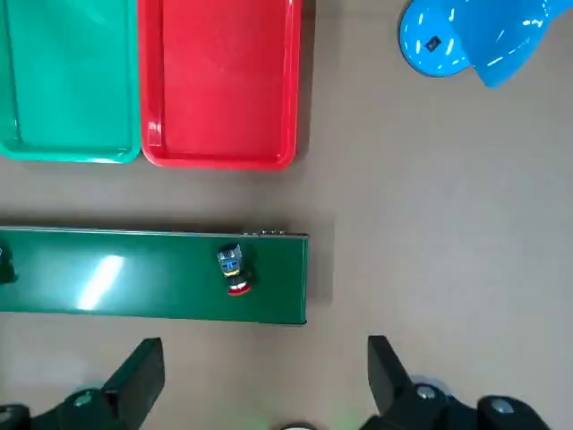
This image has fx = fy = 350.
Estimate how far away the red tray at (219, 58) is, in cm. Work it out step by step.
True span ≈ 26.0 cm
Edge pixels: (141, 84), (297, 84)
Span in pixels = 297 - 141 = 156 px
Depth = focal length · true span / span in pixels = 350 · 26.0 / 156 = 58.3 cm
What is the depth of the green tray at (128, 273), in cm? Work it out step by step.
True span ≈ 14.9 cm
Edge pixels: (152, 317), (154, 232)
Span in pixels = √((154 - 152)² + (317 - 232)²) = 85 px
Depth = focal length · true span / span in pixels = 350 · 14.9 / 85 = 61.4 cm
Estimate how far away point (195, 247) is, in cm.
57.8
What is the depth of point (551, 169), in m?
0.60
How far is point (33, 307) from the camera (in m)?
0.60
